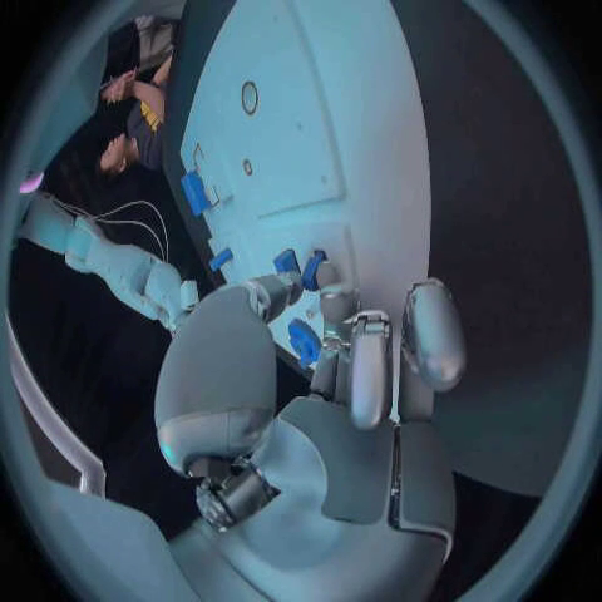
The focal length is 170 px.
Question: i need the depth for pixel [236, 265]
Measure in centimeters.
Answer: 28.5 cm

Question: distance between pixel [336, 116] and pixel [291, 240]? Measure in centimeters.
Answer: 9.2 cm

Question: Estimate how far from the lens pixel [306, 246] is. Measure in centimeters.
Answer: 14.1 cm

